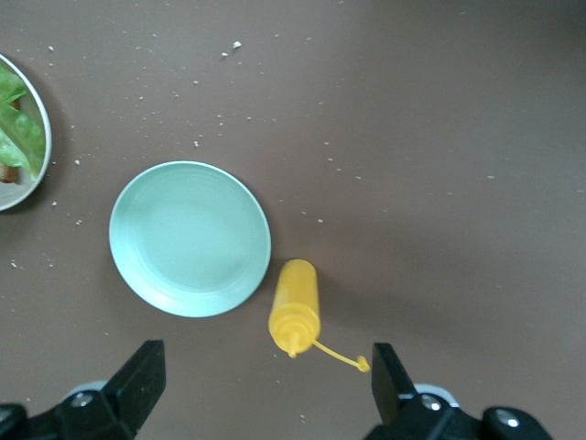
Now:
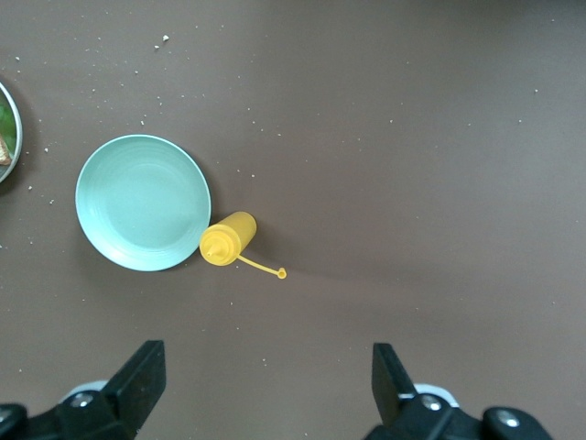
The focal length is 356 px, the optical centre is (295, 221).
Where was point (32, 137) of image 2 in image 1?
[61, 145]
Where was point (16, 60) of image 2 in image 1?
[49, 51]
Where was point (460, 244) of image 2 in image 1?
[540, 320]
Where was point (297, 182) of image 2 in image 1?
[370, 234]
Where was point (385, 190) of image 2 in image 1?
[468, 253]
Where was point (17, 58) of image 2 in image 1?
[51, 47]
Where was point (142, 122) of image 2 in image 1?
[196, 143]
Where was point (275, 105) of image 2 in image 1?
[358, 142]
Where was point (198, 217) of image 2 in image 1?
[250, 260]
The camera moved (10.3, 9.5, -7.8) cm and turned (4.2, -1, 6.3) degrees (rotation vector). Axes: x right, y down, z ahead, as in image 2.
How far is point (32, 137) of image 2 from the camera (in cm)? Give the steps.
In image 1: (61, 145)
Lens distortion: small
With the camera's turn undone = (61, 145) rotated by (-4.2, 1, -6.3) degrees = (67, 198)
Shift in y = 198 − 137 = 61 px
Pixels from centre = 198 − 221 = -23 px
Depth = (focal length × move down − pixels from centre × move ahead) ÷ shift = (356 × 9.5 − (-23) × (-7.8)) ÷ 61 = (3382 − 179.4) ÷ 61 = 3202.6 ÷ 61 = 52.5 cm
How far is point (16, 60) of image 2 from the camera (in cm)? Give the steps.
In image 1: (49, 51)
Lens distortion: small
With the camera's turn undone = (49, 51) rotated by (-4.2, 1, -6.3) degrees = (50, 110)
Shift in y = 110 − 60 = 50 px
Pixels from centre = 110 − 221 = -111 px
Depth = (focal length × move down − pixels from centre × move ahead) ÷ shift = (356 × 9.5 − (-111) × (-7.8)) ÷ 50 = (3382 − 865.8) ÷ 50 = 2516.2 ÷ 50 = 50.3 cm
